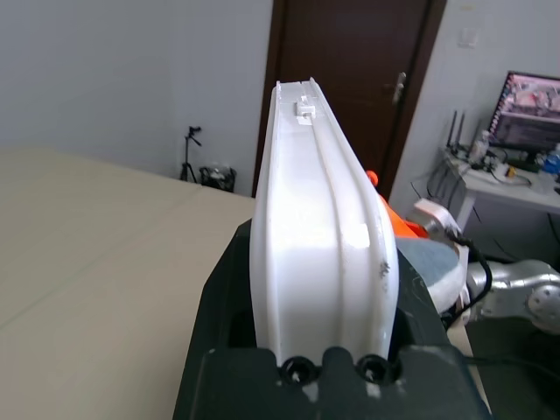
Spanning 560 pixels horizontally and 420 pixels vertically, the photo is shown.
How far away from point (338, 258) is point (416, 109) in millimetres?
2219

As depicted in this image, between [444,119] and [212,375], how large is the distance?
89.46 inches

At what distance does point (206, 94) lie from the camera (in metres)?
2.111

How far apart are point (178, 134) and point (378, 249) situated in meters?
2.349

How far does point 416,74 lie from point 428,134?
0.356 meters

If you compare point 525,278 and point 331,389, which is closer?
point 331,389

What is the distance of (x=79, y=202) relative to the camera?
68.1cm

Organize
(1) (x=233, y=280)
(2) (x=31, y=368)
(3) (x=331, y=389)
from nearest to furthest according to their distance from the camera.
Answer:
(3) (x=331, y=389) < (1) (x=233, y=280) < (2) (x=31, y=368)

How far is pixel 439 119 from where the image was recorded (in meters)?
2.036

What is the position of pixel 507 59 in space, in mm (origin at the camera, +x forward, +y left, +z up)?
(1844, -1213, 829)

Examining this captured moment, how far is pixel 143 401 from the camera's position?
0.342 m

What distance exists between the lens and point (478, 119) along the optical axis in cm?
198.0

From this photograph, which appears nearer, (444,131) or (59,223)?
(59,223)

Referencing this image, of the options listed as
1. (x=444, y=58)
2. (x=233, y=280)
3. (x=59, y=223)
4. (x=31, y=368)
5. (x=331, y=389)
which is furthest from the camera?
(x=444, y=58)

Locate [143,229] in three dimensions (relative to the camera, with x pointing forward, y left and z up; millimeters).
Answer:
(638, 255, -31)

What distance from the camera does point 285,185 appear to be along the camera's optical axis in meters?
0.090

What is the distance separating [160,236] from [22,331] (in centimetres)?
26.9

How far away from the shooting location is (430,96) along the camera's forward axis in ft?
6.587

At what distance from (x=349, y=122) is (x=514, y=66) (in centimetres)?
91.5

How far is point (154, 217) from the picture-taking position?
2.261ft

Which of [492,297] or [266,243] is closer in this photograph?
[266,243]

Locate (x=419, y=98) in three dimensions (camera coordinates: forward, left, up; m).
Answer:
(2.027, -0.815, 0.676)

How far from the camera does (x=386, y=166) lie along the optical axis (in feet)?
7.194
